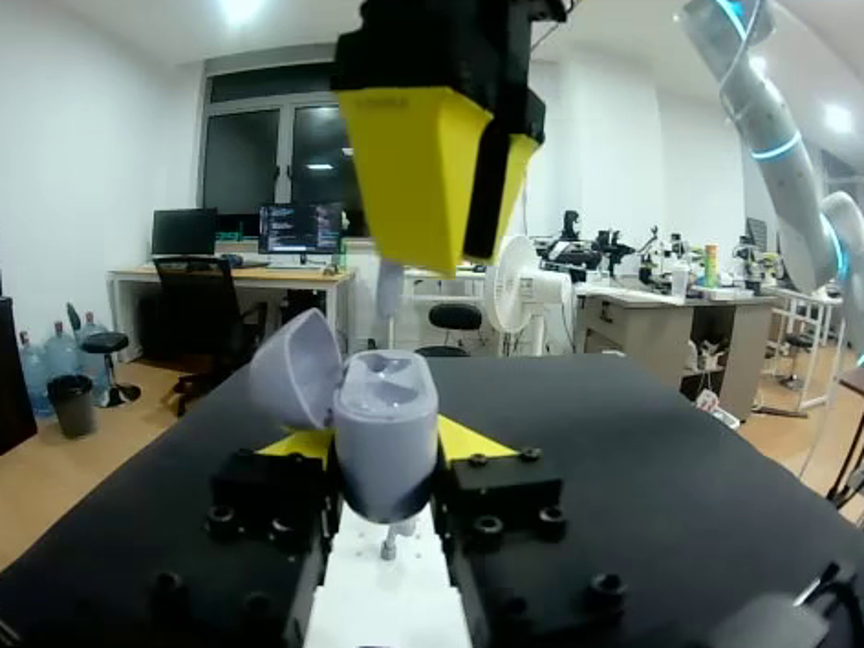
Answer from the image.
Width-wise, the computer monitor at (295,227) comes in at 13.0 in.
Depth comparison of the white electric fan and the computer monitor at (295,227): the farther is the computer monitor.
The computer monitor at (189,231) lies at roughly 100.9 in from the camera.
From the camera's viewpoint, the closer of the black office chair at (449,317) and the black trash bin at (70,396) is the black trash bin.
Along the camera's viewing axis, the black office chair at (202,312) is 69.6 in out.
